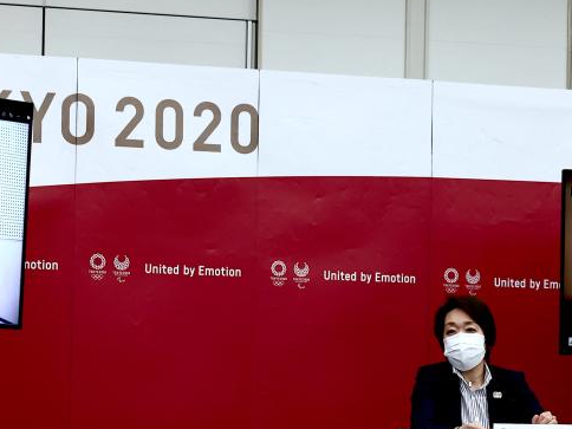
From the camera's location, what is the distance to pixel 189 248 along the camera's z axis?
5816 millimetres

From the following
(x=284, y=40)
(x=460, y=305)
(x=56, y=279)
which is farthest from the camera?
(x=284, y=40)

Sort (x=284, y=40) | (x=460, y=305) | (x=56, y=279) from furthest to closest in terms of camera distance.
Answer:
(x=284, y=40)
(x=56, y=279)
(x=460, y=305)

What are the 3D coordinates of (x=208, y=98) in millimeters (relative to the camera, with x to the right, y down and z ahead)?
(-297, -445, 5881)

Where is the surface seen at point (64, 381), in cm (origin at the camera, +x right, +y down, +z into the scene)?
(-83, 63, 568)

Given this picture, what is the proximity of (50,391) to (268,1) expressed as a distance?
2171 millimetres

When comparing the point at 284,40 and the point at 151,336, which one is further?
the point at 284,40

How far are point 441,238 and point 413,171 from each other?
0.94 ft

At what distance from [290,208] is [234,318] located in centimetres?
48

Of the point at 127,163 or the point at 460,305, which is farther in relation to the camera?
the point at 127,163

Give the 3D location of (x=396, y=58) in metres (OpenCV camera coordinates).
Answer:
(0.51, -0.71, 6.90)

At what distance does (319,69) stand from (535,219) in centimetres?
135

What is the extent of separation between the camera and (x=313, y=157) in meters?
5.93

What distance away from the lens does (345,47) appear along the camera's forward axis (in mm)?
6876

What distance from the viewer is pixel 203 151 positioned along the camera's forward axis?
5.86 meters

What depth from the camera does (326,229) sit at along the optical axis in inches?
232

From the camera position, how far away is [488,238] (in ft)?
19.7

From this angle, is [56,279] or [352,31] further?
[352,31]

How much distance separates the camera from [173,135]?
19.2 feet

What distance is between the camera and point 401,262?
5.93 metres

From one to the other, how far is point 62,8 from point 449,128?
1897 mm

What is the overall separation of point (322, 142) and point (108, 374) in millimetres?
1225

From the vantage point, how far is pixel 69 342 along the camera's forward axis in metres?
5.70
